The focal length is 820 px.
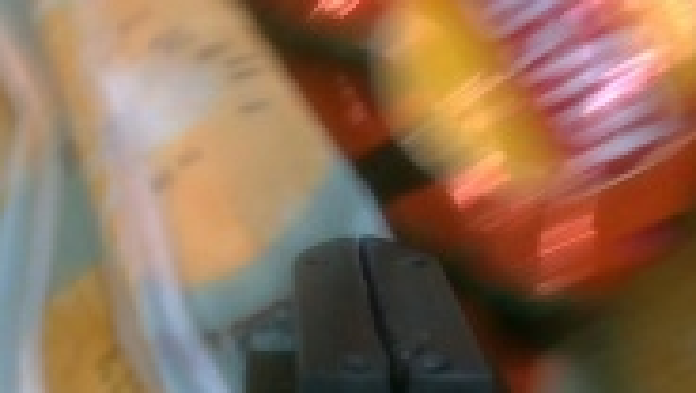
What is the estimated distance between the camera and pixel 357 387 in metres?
0.080

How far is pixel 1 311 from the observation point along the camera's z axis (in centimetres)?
13.3

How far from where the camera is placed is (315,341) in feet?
0.280

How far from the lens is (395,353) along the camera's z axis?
8.4 cm

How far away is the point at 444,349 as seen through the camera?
84 mm

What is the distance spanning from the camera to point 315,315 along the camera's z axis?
9.1cm

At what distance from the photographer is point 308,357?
0.083 m
